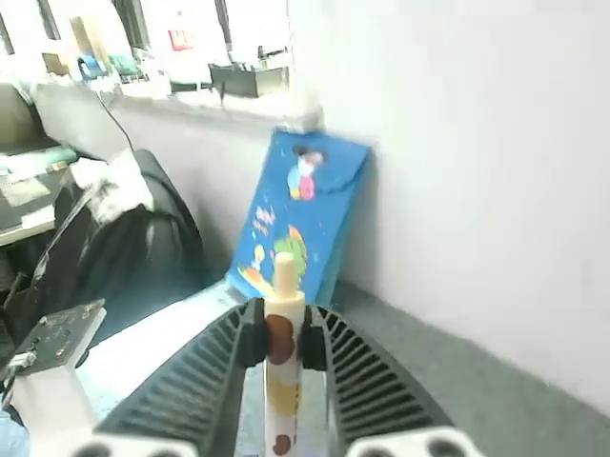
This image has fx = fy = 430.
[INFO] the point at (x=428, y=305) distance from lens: 59.1 centimeters
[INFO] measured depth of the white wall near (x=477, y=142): 46.3 centimeters
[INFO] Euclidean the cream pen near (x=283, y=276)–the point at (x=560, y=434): 44.1 centimeters
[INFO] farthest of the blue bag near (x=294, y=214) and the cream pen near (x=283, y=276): The blue bag
